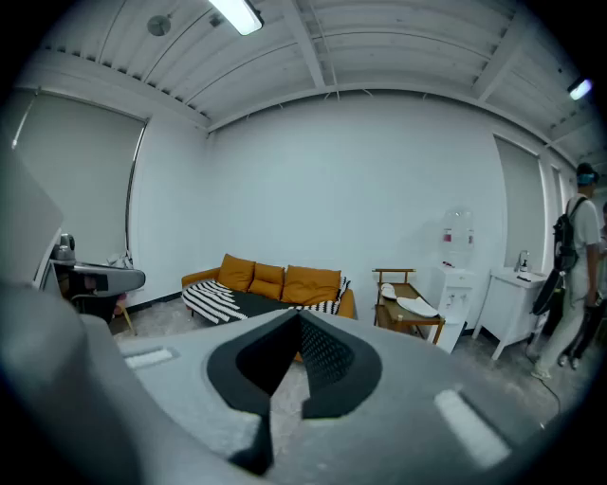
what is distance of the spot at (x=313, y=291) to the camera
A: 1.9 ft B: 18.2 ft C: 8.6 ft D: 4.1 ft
D
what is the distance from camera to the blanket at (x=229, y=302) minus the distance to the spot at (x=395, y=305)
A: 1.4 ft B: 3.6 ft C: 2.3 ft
A
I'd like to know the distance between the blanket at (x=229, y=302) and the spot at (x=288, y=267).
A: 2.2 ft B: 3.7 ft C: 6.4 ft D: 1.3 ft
A
